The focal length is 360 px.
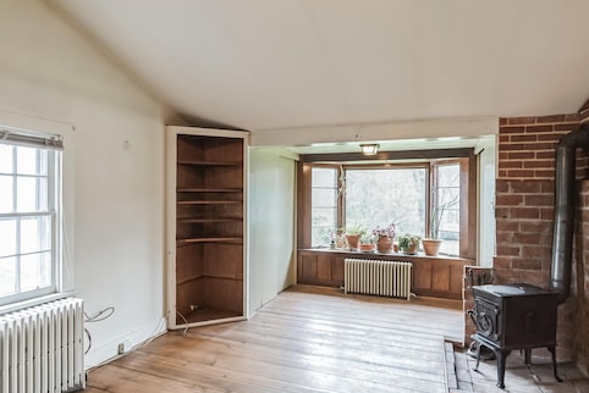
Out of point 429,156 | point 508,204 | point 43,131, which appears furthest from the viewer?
point 429,156

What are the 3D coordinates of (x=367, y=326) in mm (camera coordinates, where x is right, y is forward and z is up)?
(814, 3991, -1456)

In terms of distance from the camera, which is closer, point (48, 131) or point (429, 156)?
point (48, 131)

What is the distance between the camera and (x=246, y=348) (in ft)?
11.1

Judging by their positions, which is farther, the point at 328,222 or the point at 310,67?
the point at 328,222

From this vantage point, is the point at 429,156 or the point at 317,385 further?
the point at 429,156

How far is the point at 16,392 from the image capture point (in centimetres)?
222

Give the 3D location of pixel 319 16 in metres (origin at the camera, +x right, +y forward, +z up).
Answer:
(0.17, 2.37, 1.19)

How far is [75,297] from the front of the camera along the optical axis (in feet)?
9.17

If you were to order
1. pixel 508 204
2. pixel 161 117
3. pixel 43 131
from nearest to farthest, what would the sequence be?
pixel 43 131 → pixel 508 204 → pixel 161 117

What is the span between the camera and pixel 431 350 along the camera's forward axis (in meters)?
3.34

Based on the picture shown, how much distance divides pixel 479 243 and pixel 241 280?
122 inches

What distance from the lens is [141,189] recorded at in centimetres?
342

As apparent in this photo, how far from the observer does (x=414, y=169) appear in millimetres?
5603

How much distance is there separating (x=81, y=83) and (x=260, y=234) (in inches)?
101

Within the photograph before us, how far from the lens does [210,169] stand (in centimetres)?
445

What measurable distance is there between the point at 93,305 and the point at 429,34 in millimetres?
3307

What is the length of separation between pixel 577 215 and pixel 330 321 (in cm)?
260

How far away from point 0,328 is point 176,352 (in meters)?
1.47

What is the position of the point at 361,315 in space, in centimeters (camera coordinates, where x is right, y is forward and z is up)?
(82, 437, -146)

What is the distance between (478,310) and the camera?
9.47 feet

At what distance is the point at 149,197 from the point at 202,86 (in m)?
1.21

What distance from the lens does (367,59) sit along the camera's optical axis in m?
2.67
